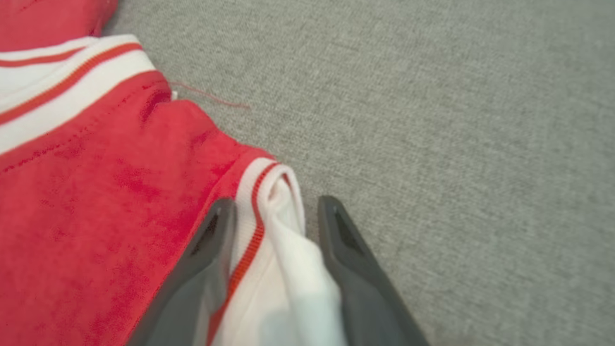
3D distance between the spot at pixel (108, 110) and the spot at pixel (432, 127) - 10 centimetres.
depth of the spot at pixel (100, 105) - 10 centimetres.
distance the spot at pixel (464, 118) to the spot at pixel (87, 230) - 12 centimetres.
the spot at pixel (87, 230) depth value - 9 centimetres.
the spot at pixel (108, 110) z-depth - 10 centimetres.
distance camera to the spot at pixel (475, 163) - 11 centimetres.
spatial distance the spot at pixel (475, 163) to the spot at pixel (100, 105) - 12 centimetres.
d_depth(the spot at pixel (464, 118), the spot at pixel (206, 236)) - 3 centimetres.
